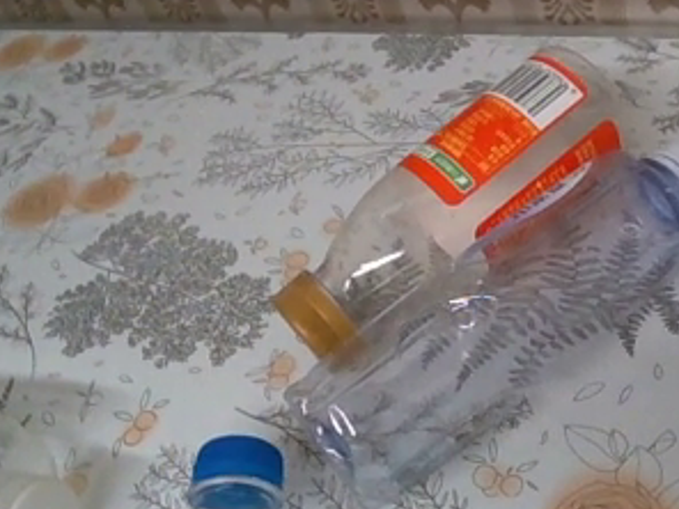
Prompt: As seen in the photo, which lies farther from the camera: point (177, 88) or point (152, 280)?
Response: Point (177, 88).

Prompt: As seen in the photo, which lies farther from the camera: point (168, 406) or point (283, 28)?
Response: Point (283, 28).

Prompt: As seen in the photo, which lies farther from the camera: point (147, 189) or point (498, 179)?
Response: Point (147, 189).

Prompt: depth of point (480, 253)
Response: 33.3 centimetres.

